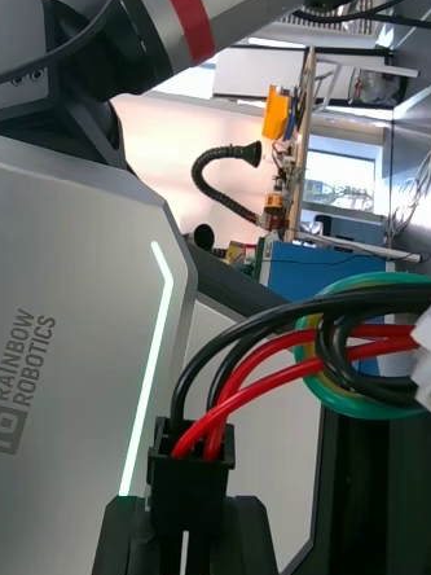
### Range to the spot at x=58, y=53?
It's roughly 9.6 in from the lens.

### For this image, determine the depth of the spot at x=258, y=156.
Maybe 119.6 in.

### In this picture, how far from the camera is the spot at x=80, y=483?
8.0 in.

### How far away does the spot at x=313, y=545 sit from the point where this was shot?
Its depth is about 10.1 in.

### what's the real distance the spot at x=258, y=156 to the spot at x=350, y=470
approx 112.9 in

